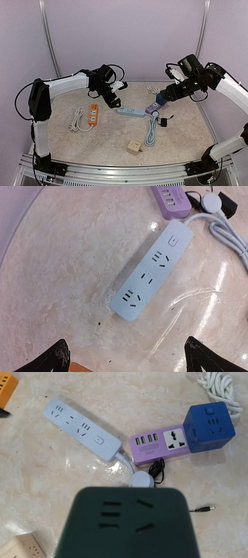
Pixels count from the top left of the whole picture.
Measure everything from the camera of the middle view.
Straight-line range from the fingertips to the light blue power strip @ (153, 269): 4.9 inches.
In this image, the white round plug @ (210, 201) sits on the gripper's right.
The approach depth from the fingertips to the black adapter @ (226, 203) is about 6.9 inches.
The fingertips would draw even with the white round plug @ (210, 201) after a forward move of 6.4 inches.
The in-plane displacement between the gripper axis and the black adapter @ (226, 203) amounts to 8.1 inches to the right and 5.5 inches up.
